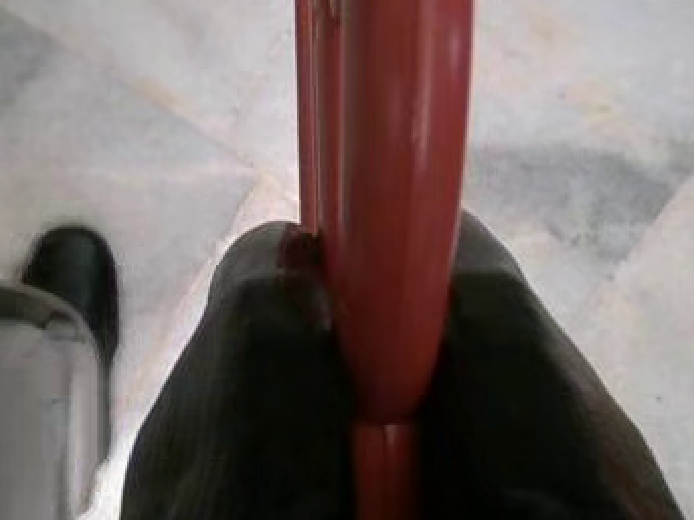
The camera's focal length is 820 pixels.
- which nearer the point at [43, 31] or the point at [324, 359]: The point at [324, 359]
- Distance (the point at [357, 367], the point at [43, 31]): 59.2 cm
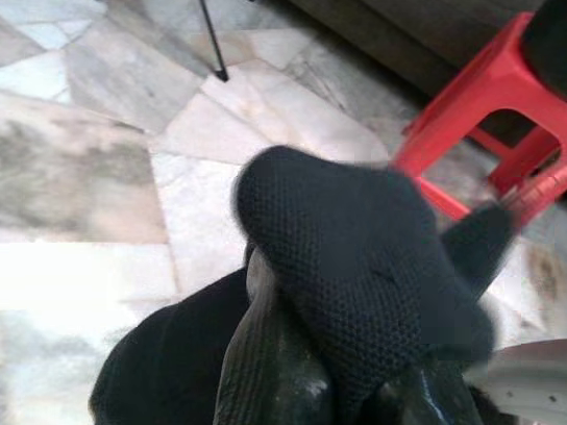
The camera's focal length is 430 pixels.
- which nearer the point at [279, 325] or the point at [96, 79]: The point at [279, 325]
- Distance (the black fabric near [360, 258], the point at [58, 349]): 76.7 cm
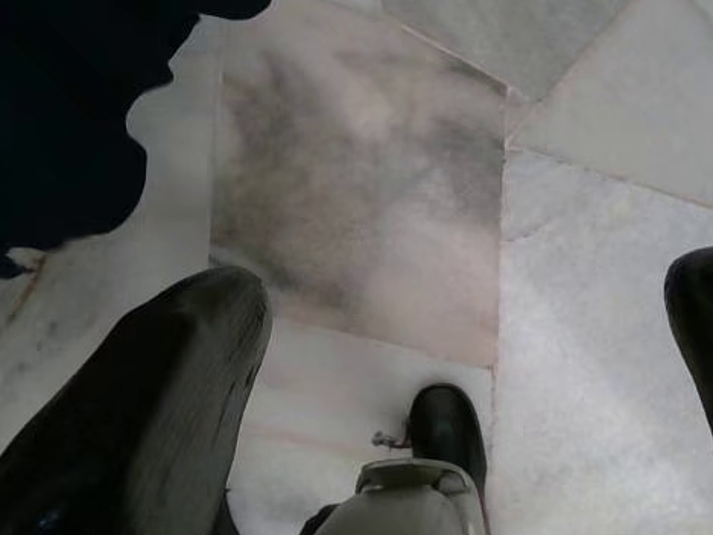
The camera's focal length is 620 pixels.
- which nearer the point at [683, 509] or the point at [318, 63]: The point at [683, 509]
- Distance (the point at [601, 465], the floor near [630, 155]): 31.5 cm
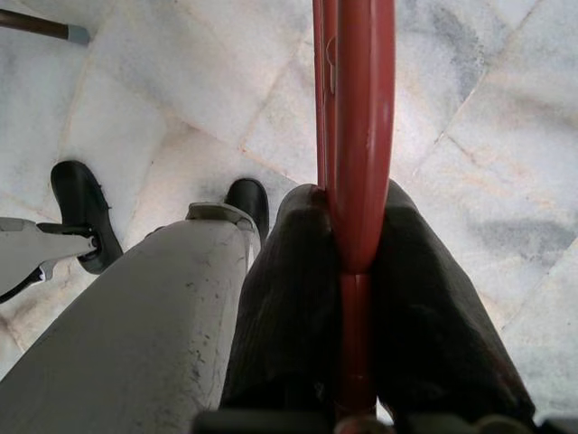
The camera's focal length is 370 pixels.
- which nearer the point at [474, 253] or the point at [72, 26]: The point at [72, 26]
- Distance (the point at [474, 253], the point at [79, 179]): 69.9 cm
